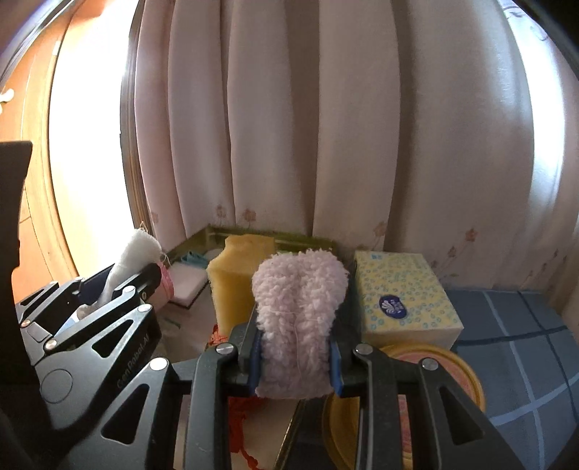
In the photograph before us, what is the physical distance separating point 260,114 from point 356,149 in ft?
0.340

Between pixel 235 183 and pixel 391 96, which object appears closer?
pixel 391 96

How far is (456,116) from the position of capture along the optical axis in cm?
15.6

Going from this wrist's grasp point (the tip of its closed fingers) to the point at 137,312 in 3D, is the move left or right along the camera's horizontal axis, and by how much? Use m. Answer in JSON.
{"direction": "left", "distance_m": 0.078}

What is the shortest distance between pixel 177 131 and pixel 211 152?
52 millimetres

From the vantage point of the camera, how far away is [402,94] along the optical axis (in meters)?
0.171

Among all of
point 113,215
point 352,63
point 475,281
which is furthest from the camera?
point 113,215

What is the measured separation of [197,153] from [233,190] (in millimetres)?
68

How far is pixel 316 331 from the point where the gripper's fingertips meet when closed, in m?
0.045

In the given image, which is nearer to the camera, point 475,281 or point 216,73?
point 216,73

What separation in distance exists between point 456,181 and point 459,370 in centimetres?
19.6

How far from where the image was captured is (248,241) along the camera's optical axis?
14.4 cm

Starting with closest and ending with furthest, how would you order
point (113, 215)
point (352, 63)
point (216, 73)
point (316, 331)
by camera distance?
point (316, 331)
point (352, 63)
point (216, 73)
point (113, 215)

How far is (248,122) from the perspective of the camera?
0.664 feet

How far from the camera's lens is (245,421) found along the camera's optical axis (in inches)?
4.58

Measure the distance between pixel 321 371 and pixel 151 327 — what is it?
0.084 m

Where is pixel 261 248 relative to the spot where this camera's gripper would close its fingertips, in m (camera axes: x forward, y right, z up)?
(0.011, -0.020, 0.036)

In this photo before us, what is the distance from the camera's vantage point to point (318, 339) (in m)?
0.084

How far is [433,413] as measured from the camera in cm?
4.1

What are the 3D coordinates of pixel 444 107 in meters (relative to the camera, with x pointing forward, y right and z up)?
(0.157, 0.159, 0.145)

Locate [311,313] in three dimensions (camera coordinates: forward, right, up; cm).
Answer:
(8.9, 0.8, -2.7)

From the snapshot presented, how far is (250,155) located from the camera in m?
0.227

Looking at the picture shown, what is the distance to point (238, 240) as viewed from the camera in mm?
144

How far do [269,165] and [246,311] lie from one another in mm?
166

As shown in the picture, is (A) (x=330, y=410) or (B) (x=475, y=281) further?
(B) (x=475, y=281)

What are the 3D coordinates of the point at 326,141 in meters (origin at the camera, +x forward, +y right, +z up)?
(0.209, 0.036, 0.108)

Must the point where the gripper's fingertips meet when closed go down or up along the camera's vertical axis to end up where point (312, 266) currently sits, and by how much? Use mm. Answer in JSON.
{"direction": "up", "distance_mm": 27}
